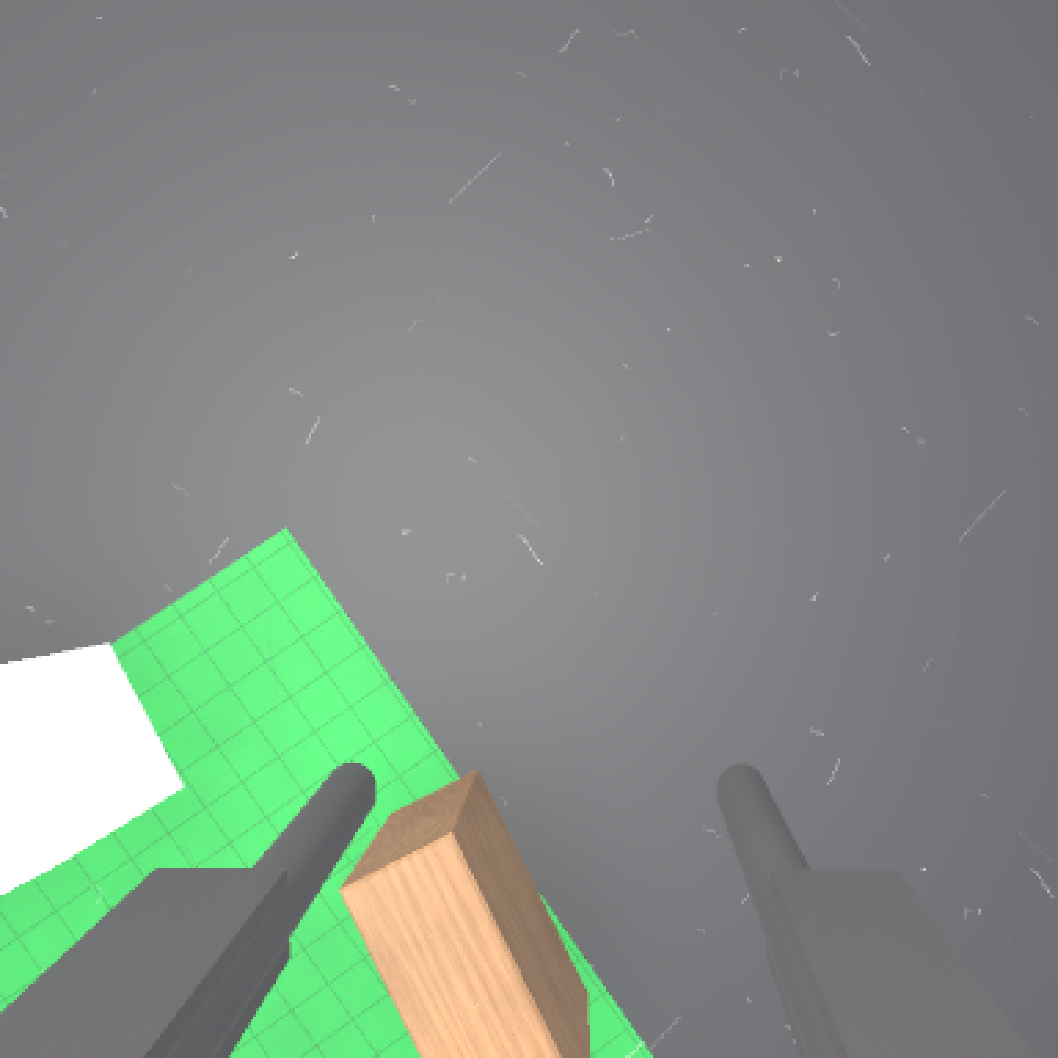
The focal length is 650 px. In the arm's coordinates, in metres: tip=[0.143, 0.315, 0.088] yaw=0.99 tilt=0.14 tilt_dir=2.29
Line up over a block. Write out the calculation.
Block: pixel (467, 932)
Going straight down, the gripper lands at: (554, 711)
Offset right in the image ≈ -0.019 m
Offset up in the image ≈ -0.041 m
Image right, in the arm's axes = (cos(yaw), sin(yaw)) = (cos(0.99), sin(0.99)) = (0.549, 0.836)
Image up, in the arm's axes = (-sin(yaw), cos(yaw)) = (-0.836, 0.549)
Move = offset right * image right + offset up * image up = -0.019 * (0.549, 0.836) + (-0.041) * (-0.836, 0.549) = (0.024, -0.038) m
Goal = tip + move = (0.143, 0.315) + (0.024, -0.038) = (0.167, 0.277) m
Distance to move = sqrt(0.024^2 + (-0.038)^2) = 0.045 m
Lined up before the move (within 0.02 m)? 0.045 >= 0.02, so no
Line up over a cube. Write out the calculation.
Cube: pixel (15, 778)
Going straight down, the gripper lands at: (554, 711)
Offset right in the image ≈ -0.124 m
Offset up in the image ≈ -0.002 m
Image right, in the arm's axes = (cos(yaw), sin(yaw)) = (cos(0.99), sin(0.99)) = (0.549, 0.836)
Image up, in the arm's axes = (-sin(yaw), cos(yaw)) = (-0.836, 0.549)
Move = offset right * image right + offset up * image up = -0.124 * (0.549, 0.836) + (-0.002) * (-0.836, 0.549) = (-0.066, -0.105) m
Goal = tip + move = (0.143, 0.315) + (-0.066, -0.105) = (0.077, 0.210) m
Distance to move = sqrt((-0.066)^2 + (-0.105)^2) = 0.124 m
Lined up before the move (within 0.02 m)? 0.124 >= 0.02, so no
